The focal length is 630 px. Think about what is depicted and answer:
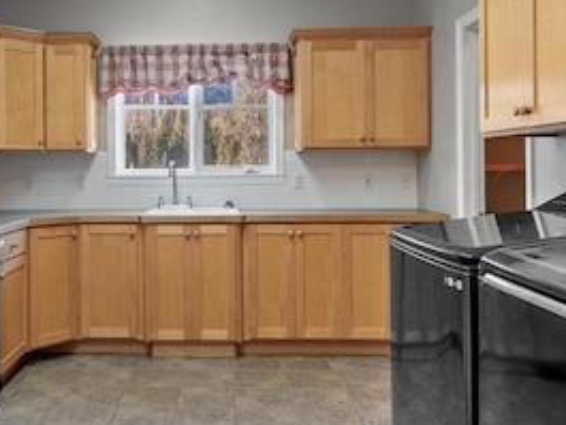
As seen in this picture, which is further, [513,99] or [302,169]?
[302,169]

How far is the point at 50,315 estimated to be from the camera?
3.82 m

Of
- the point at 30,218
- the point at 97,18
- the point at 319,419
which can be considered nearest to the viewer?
the point at 319,419

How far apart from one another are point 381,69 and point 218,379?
7.56ft

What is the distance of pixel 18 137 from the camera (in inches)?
158

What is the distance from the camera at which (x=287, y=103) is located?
4.69m

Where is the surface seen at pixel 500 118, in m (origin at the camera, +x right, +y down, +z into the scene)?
(0.79, -0.36, 2.46)

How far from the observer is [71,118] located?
414 cm

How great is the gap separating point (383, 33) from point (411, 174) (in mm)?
1051

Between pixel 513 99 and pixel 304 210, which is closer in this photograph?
pixel 513 99

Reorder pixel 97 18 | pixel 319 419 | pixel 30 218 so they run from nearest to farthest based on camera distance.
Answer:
pixel 319 419 < pixel 30 218 < pixel 97 18

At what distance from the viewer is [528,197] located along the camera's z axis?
300 cm

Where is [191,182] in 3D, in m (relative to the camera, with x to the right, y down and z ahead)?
(-0.71, -0.23, 4.63)

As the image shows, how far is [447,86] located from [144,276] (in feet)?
7.42

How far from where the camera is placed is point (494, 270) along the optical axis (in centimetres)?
152

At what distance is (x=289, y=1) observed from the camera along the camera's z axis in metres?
4.60

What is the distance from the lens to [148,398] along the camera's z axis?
3346mm

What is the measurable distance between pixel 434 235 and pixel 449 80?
234 cm

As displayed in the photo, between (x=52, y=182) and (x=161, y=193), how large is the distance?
2.70ft

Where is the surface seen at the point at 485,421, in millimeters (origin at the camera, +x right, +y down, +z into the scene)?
(457, 482, 1578)

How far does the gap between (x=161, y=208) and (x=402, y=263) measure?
266 centimetres

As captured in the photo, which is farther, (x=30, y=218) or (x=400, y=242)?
(x=30, y=218)

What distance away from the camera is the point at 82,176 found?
4522 millimetres
